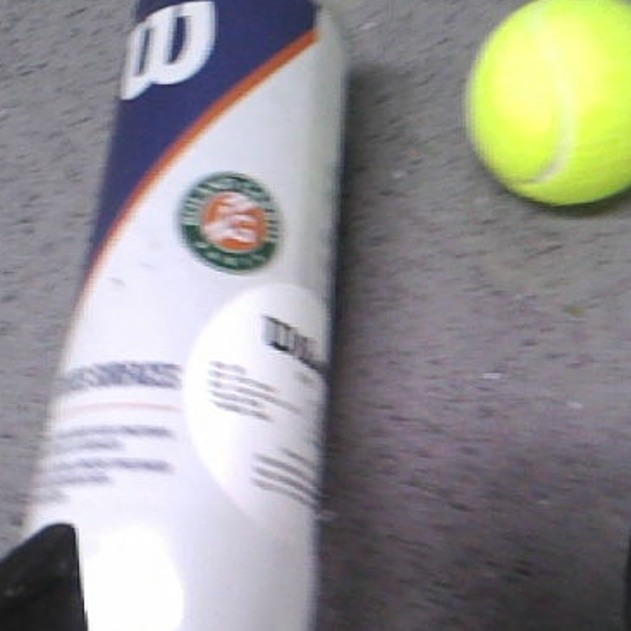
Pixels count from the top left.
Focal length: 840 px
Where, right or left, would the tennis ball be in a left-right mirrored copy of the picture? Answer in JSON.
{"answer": "left"}

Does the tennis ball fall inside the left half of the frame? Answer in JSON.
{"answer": "no"}

